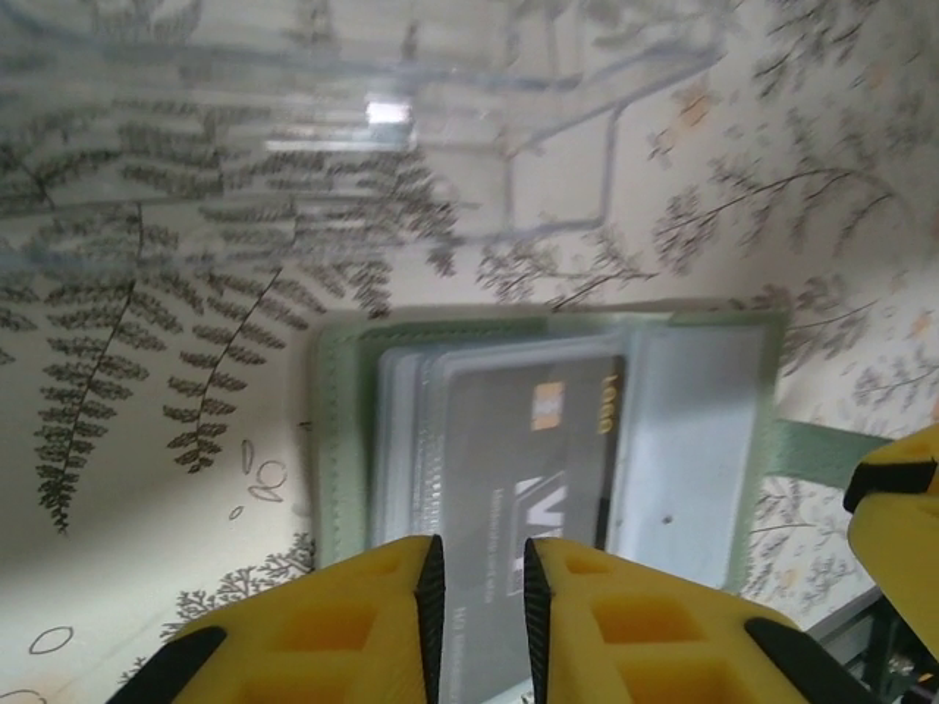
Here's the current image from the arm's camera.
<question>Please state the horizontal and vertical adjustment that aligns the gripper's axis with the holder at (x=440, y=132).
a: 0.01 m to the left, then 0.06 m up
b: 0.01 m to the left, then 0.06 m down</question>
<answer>a</answer>
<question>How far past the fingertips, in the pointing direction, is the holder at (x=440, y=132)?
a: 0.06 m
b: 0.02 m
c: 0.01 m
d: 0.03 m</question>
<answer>a</answer>
